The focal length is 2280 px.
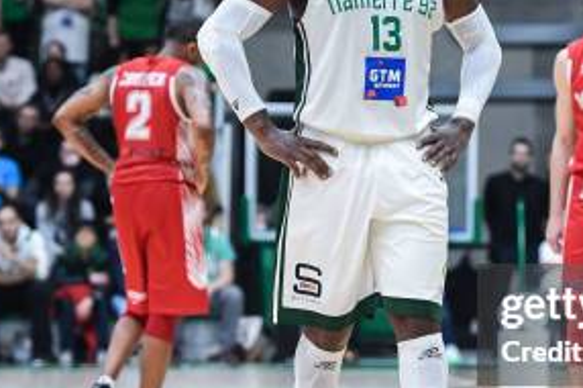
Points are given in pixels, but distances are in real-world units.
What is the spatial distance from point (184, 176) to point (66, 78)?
9.94 metres

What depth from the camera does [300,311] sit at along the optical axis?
287 inches

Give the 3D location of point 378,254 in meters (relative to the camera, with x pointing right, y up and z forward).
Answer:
(0.28, -0.19, 7.25)

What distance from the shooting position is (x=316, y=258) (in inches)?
286

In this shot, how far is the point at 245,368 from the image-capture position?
58.9 feet

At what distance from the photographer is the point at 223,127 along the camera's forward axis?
2084 centimetres

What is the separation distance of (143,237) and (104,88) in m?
0.73

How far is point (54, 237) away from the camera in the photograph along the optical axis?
1889cm

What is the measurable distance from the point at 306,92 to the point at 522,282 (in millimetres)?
12085

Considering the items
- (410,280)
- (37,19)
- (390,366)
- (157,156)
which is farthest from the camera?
(37,19)

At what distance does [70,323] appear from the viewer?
1856 cm

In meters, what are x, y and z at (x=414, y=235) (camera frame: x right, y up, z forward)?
(0.39, -0.13, 7.19)

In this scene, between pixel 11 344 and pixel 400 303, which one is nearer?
pixel 400 303

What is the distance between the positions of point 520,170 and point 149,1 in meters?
3.97

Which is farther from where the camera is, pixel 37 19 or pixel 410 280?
pixel 37 19

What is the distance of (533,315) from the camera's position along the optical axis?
61.0 feet

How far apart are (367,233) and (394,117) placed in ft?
1.24

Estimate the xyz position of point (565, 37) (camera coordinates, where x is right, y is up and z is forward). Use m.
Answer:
(2.54, 1.44, 21.05)

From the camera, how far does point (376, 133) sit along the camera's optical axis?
719 cm

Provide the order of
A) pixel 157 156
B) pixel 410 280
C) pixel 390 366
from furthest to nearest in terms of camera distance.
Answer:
pixel 390 366 → pixel 157 156 → pixel 410 280

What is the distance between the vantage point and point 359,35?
721 cm

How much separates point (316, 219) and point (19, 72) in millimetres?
13416
